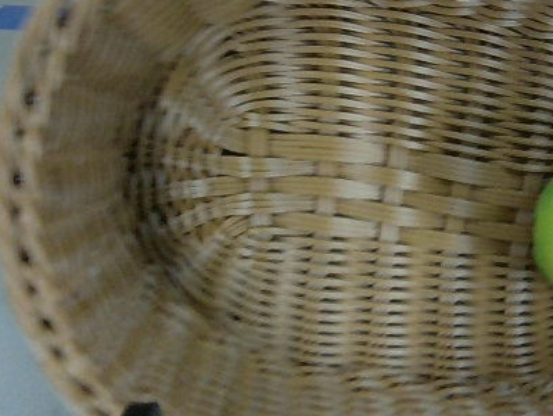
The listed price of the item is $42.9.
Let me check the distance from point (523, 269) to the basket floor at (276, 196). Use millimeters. My estimate is 121 millimetres.
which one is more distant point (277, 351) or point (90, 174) Point (277, 351) is farther.
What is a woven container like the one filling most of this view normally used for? It is normally used for holding or carrying things such as fruit or bread.
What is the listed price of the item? $42.9
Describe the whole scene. The camera looks down into a tan wicker basket with a rounded end and a woven bottom. A bright green, rounded object is partly visible at the right edge. A pale grey-blue surface shows outside the basket on the left, with a bit of blue in the top corner.
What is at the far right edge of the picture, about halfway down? Part of a rounded, bright green object
